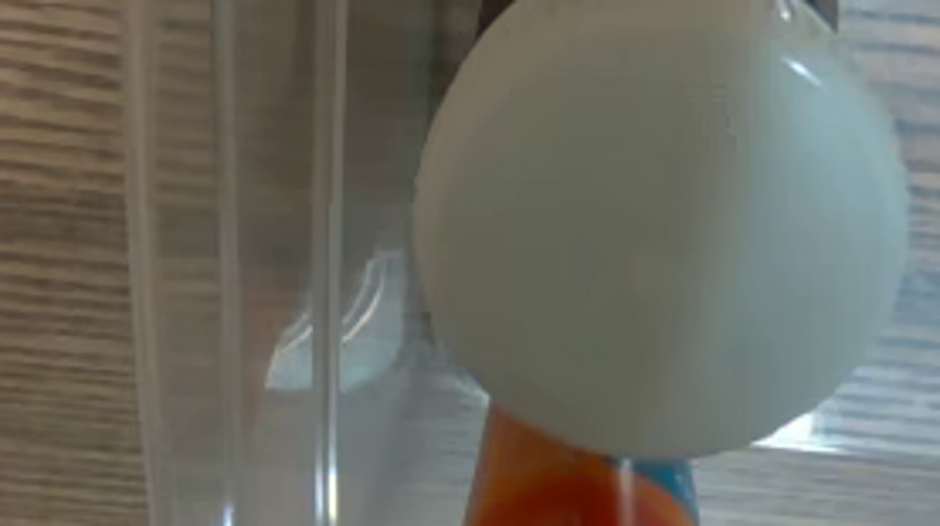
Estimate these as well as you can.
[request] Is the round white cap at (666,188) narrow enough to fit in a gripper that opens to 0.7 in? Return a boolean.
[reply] False
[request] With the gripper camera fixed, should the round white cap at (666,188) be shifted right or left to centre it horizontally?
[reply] Left.
